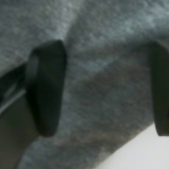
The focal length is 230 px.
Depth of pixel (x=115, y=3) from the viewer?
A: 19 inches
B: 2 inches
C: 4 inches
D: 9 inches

C

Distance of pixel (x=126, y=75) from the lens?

4 inches.

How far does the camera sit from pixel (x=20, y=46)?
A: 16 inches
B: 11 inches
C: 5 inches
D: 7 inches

C

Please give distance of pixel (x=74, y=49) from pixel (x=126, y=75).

1 inch.

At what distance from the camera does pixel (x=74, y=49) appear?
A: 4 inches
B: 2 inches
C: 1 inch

A

